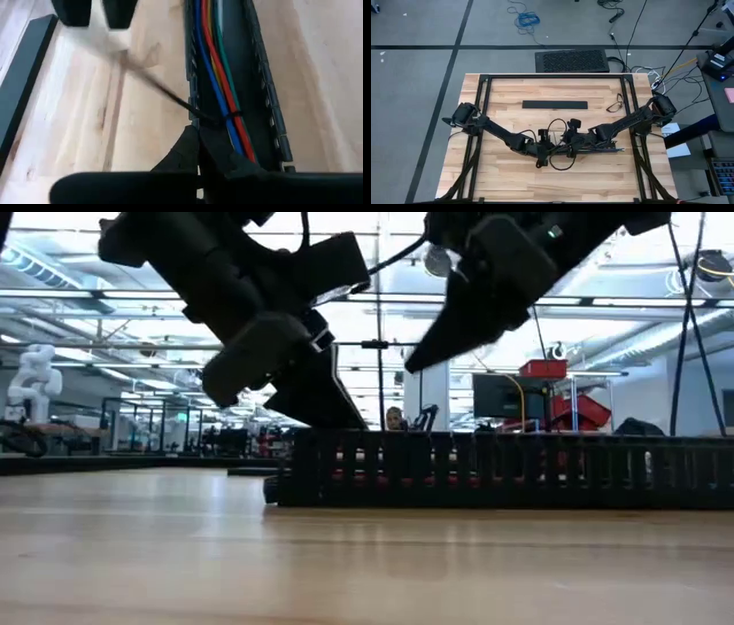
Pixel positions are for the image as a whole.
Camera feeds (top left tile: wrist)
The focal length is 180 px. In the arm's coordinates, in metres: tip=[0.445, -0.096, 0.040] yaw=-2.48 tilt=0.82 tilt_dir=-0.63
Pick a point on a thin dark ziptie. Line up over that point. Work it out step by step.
Thin dark ziptie: at (227, 115)
Going straight down, the gripper lands at: (211, 148)
Offset right in the picture ≈ 0.016 m
Offset up in the picture ≈ 0.018 m
Picture right, in the arm's axes = (cos(yaw), sin(yaw)) = (cos(-2.48), sin(-2.48)) = (-0.789, -0.614)
Picture up, in the arm's axes = (-sin(yaw), cos(yaw)) = (0.614, -0.789)
Move = offset right × picture right + offset up × picture up = 0.016 × (-0.789, -0.614) + 0.018 × (0.614, -0.789) = (-0.002, -0.024) m
New position = tip + move = (0.445, -0.096) + (-0.002, -0.024) = (0.443, -0.120) m
Length of the move = √((-0.002)² + (-0.024)²) = 0.024 m
Already lined up (within 0.02 m)? 0.024 ≥ 0.02, so no
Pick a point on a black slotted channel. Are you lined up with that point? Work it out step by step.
Black slotted channel: at (264, 85)
Going straight down, the gripper lands at: (211, 148)
Offset right in the picture ≈ 0.044 m
Offset up in the picture ≈ 0.040 m
Picture right, in the arm's axes = (cos(yaw), sin(yaw)) = (cos(-2.48), sin(-2.48)) = (-0.789, -0.614)
Picture up, in the arm's axes = (-sin(yaw), cos(yaw)) = (0.614, -0.789)
Move = offset right × picture right + offset up × picture up = 0.044 × (-0.789, -0.614) + 0.040 × (0.614, -0.789) = (-0.010, -0.059) m
New position = tip + move = (0.445, -0.096) + (-0.010, -0.059) = (0.435, -0.155) m
Length of the move = √((-0.010)² + (-0.059)²) = 0.060 m
Lined up (within 0.02 m)? 0.060 ≥ 0.02, so no
